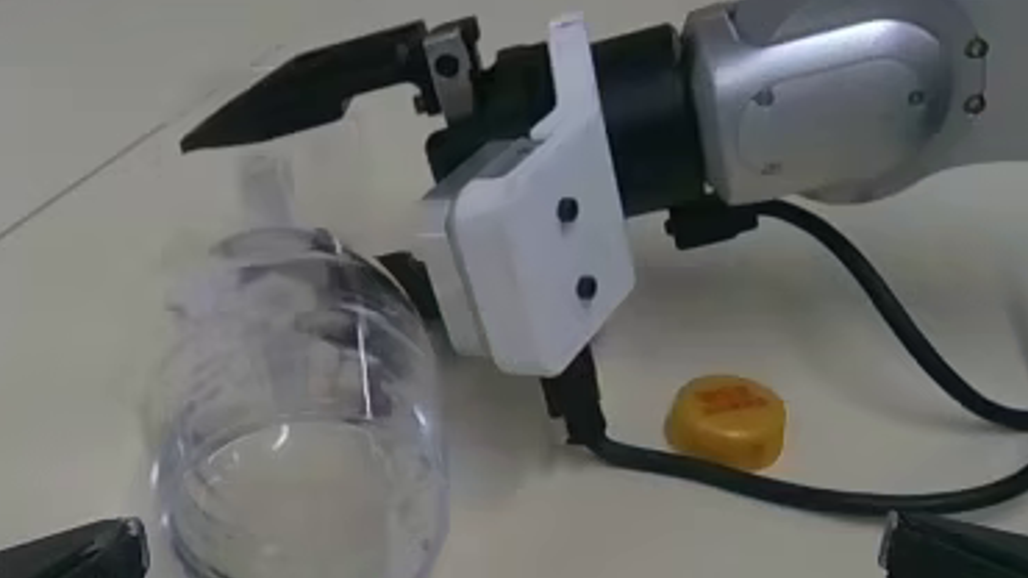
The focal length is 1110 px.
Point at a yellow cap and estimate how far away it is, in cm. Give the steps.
Pixel: (726, 418)
Edge pixels: (673, 405), (781, 434)
Span in pixels = sqrt((781 - 673)^2 + (434 - 405)^2) = 112 px
True span: about 2.8 cm
Distance from the camera = focal length * true span / span in pixels = 1110 * 2.8 / 112 = 27.8 cm
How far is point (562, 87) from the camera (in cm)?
24.2
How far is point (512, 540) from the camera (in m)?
0.265
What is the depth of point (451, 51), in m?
0.264
